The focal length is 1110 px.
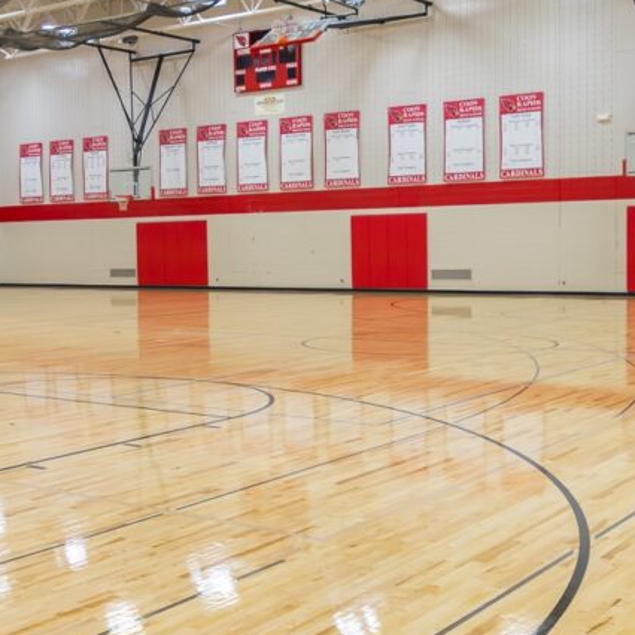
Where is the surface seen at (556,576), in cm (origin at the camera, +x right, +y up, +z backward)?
(80, -87, -382)

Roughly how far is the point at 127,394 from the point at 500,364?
3.52 m

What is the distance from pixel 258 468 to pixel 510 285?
51.6 ft

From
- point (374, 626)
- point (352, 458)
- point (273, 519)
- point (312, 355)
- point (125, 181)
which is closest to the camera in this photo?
point (374, 626)

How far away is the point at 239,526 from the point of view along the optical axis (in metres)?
4.44

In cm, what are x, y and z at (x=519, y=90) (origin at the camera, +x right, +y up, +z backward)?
(360, 411, -2049)

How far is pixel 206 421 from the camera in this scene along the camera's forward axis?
22.9 ft

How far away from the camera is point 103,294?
77.4 feet

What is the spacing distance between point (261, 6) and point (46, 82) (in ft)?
24.0

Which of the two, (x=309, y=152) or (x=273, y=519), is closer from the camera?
(x=273, y=519)

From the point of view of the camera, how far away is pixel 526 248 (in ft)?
67.5

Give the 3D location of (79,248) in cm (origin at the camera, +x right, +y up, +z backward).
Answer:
(-580, 168, -2647)

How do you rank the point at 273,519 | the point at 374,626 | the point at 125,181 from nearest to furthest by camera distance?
the point at 374,626
the point at 273,519
the point at 125,181

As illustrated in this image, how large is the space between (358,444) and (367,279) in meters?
16.2

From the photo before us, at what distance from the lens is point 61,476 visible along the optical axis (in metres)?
5.36

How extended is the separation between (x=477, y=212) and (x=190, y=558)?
1760cm

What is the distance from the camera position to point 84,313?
1746 cm

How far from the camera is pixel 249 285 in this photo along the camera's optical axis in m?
23.6

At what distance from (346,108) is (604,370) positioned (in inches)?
545

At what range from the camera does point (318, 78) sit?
22.7m

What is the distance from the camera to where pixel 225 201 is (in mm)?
24011

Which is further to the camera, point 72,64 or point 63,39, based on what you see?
point 72,64

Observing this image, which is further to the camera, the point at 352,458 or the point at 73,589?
the point at 352,458
